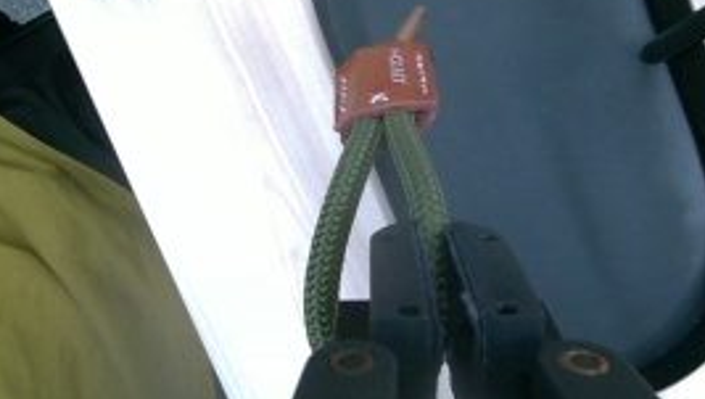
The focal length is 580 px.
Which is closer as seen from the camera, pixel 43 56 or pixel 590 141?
pixel 590 141

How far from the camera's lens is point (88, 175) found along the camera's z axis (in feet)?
1.28

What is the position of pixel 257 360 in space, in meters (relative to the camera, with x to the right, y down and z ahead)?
(-0.052, 0.088, 0.312)

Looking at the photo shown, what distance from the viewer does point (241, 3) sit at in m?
0.30

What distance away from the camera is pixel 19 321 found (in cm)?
34.5

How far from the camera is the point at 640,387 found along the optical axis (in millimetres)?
62

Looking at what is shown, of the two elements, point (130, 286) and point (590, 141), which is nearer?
point (590, 141)

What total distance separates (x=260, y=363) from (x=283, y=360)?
1.3 centimetres

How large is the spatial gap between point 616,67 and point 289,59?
16.3 centimetres

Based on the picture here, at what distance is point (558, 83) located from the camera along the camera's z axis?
28.1 cm

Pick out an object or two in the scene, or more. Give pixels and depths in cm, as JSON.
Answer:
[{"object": "tray", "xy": [563, 117], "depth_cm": 28.2}, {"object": "brown leather tag", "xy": [389, 83], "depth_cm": 14.6}]

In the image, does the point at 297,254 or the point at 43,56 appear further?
the point at 43,56

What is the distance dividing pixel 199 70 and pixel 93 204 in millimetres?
128

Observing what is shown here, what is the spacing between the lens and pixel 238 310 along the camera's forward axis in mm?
312

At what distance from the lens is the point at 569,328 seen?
0.29 meters

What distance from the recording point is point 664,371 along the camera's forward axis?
0.27 m

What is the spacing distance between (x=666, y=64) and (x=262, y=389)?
0.27 m

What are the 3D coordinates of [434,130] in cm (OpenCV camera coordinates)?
(4.2, -3.4, 29.1)
